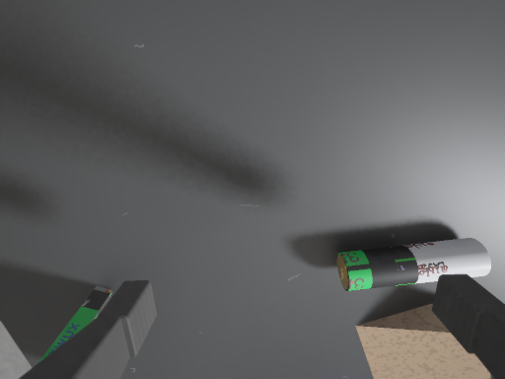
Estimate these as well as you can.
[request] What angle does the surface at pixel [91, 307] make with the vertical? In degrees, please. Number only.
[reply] 0
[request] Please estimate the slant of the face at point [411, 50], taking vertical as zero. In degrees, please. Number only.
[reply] 90
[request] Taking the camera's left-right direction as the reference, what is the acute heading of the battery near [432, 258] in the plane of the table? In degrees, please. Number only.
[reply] 7
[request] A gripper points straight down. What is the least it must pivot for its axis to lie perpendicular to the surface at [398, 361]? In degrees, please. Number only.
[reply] 23
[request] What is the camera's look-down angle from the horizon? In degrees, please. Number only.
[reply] 68
